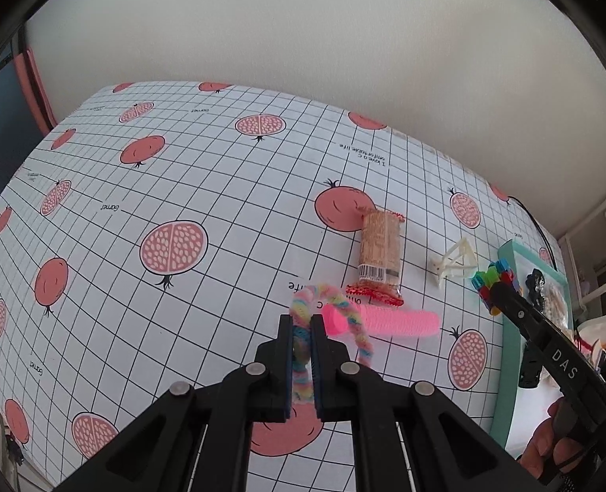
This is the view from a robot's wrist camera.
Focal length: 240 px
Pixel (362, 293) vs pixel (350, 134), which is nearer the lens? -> pixel (362, 293)
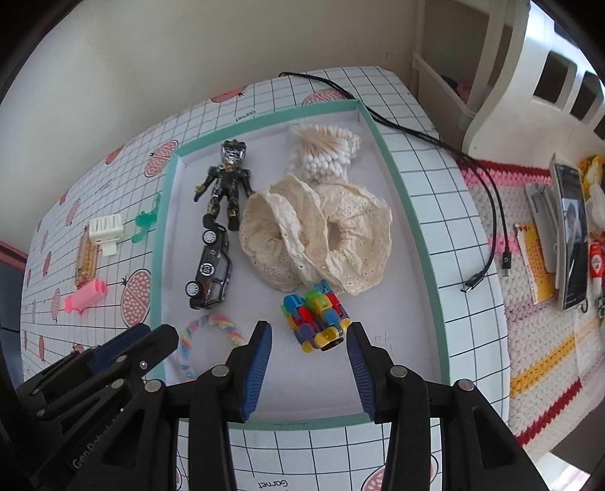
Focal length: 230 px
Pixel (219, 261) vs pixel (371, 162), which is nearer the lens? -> pixel (219, 261)
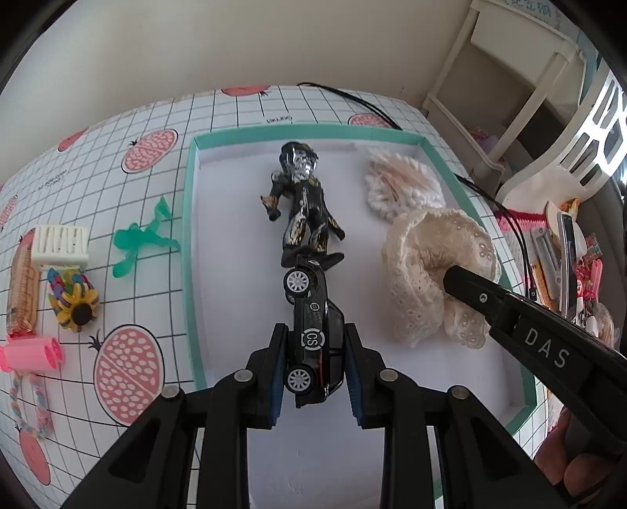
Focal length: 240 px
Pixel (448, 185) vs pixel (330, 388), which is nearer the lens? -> pixel (330, 388)
